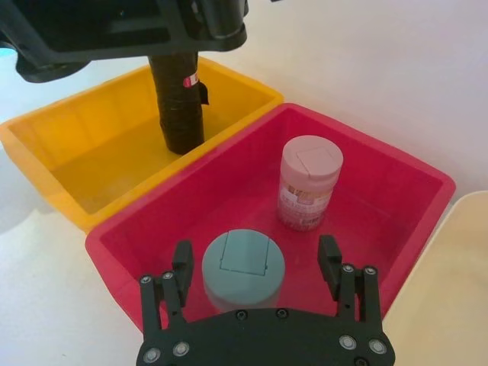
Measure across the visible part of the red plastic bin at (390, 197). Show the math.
Actual size ≈ 25.4 cm
Edges: (104, 223), (448, 202)
Size in pixels = √((448 − 104)² + (223 − 202)²) = 345 px
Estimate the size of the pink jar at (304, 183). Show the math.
Actual size ≈ 8.9 cm
Edges: (292, 228), (318, 136)
Size in pixels = √((318 − 292)² + (228 − 136)²) = 96 px
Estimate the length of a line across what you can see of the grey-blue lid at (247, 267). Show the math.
Actual size ≈ 4.7 cm
Edges: (202, 271), (283, 265)
Size in pixels = √((283 − 202)² + (271 − 265)²) = 81 px
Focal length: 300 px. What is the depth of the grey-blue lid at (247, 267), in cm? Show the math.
Distance from the camera = focal length × actual size ÷ size in pixels = 300 × 4.7 ÷ 81 = 17.4 cm
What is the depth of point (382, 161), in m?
0.269
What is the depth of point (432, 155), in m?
0.317
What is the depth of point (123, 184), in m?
0.324
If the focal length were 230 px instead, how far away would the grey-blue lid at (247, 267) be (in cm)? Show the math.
Distance from the camera = focal length × actual size ÷ size in pixels = 230 × 4.7 ÷ 81 = 13.3 cm
